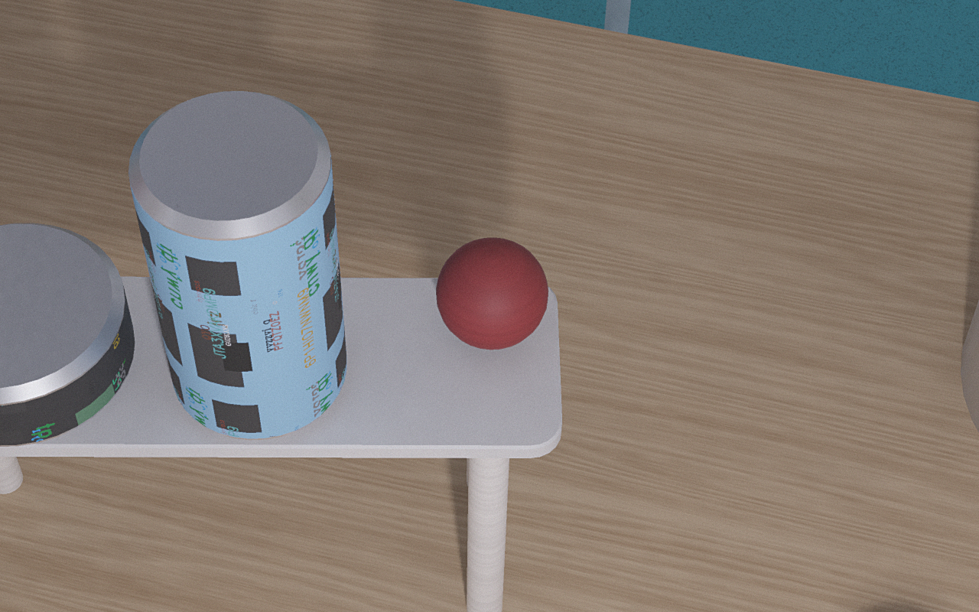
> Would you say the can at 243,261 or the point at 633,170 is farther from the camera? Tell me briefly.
Farther: the point at 633,170
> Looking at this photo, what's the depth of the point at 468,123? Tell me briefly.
Roughly 94.2 centimeters from the viewpoint.
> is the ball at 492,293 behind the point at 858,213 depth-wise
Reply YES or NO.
NO
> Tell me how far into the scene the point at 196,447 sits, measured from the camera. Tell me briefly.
It's about 64.7 centimeters away.
